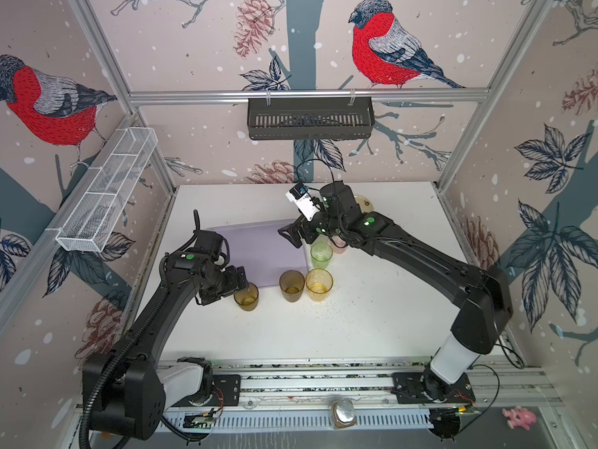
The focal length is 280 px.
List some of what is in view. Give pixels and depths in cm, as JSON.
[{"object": "amber yellow glass", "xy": [318, 282], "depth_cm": 92.9}, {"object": "bright green glass", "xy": [320, 254], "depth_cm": 98.9}, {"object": "horizontal aluminium bar", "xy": [248, 96], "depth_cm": 92.6}, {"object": "pink plush toy", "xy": [518, 417], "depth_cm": 68.3}, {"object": "silver round object", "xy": [342, 415], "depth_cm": 62.3}, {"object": "white wire mesh shelf", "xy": [106, 188], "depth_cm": 79.7}]
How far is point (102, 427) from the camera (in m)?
0.402
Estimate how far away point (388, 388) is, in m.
0.756
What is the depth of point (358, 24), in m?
0.817
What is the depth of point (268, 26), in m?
0.819
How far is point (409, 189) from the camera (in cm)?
121.6
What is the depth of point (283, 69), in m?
0.911
